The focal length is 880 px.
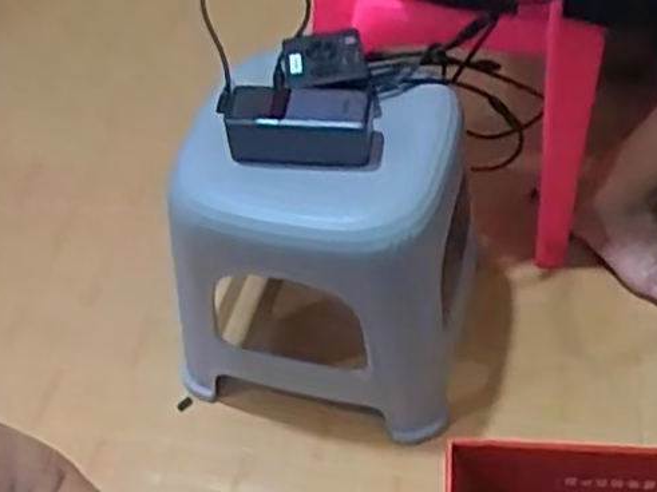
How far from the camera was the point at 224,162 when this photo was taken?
0.829 m

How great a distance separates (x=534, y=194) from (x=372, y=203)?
18.51 inches

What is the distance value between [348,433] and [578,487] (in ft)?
0.954

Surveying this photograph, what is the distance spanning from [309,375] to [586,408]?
13.74 inches

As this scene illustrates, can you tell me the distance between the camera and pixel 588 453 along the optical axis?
0.721m

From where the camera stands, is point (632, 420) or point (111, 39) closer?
point (632, 420)

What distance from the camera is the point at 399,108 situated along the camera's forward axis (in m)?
0.877

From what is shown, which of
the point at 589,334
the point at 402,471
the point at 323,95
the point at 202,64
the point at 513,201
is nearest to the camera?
the point at 323,95

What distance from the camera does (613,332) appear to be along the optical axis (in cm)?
105.5

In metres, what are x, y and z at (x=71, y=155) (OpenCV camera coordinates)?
(-0.461, -0.162, 1.592)

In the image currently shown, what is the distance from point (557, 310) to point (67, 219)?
3.006 ft

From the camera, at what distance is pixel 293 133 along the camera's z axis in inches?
31.33

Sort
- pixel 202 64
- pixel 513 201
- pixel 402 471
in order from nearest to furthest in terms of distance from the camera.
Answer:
1. pixel 402 471
2. pixel 513 201
3. pixel 202 64

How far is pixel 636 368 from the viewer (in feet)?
3.422

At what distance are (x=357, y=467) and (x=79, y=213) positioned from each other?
0.833 m

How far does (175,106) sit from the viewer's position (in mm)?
1521

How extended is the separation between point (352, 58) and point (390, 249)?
0.204m

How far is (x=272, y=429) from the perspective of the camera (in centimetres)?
100.2

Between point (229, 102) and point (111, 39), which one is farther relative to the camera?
point (111, 39)

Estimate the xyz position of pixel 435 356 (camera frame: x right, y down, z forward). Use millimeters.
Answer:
(103, 106, 846)

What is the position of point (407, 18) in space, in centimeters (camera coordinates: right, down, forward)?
(8.6, -24.9, 96.5)

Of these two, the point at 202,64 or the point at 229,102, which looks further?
the point at 202,64

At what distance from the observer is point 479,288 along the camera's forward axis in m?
1.021
